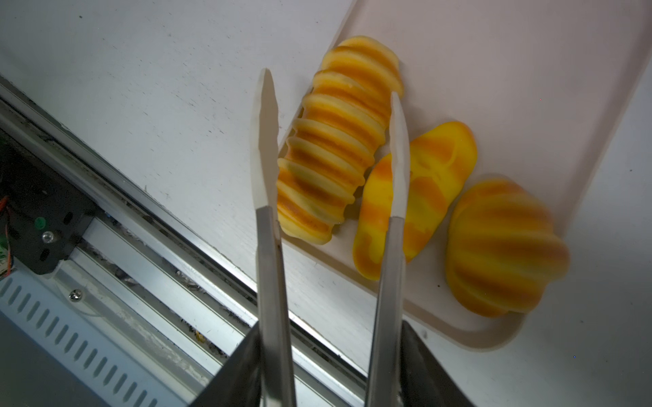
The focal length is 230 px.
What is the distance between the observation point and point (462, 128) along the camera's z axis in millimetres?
166

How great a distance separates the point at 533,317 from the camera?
0.181 metres

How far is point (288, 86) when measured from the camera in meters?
0.199

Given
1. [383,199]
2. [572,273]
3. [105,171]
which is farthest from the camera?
[105,171]

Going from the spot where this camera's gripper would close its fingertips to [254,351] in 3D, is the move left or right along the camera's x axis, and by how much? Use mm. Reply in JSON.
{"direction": "left", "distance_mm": 26}

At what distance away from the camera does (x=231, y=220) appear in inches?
7.75

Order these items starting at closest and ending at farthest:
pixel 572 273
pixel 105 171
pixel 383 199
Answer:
pixel 383 199 → pixel 572 273 → pixel 105 171

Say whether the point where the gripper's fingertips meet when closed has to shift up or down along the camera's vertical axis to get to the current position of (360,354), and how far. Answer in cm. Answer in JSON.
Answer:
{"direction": "down", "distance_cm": 6.6}

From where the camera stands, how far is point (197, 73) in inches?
8.03

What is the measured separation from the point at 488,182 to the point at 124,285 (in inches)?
12.19

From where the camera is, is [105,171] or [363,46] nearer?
[363,46]

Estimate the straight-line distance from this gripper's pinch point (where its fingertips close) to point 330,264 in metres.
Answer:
0.087

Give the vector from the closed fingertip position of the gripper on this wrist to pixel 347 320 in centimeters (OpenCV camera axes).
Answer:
(1.6, 4.0, 9.3)

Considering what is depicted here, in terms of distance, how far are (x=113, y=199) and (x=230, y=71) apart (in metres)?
0.150

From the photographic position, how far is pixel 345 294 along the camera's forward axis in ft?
0.621

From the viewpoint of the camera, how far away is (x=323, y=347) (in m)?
0.195

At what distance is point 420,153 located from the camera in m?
0.160

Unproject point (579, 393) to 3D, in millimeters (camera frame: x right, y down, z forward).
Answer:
(195, 139, 177)

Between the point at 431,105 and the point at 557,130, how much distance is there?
0.333 feet

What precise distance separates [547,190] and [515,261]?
0.288 ft

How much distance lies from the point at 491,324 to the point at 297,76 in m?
0.247

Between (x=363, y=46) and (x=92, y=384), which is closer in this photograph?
(x=363, y=46)

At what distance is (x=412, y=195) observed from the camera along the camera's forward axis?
0.149 meters

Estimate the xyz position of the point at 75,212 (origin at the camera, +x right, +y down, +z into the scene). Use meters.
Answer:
(-0.216, 0.008, 0.195)

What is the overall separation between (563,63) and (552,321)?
0.641ft

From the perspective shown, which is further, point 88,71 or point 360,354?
point 88,71

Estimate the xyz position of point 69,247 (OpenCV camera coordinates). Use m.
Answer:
(-0.226, 0.037, 0.200)
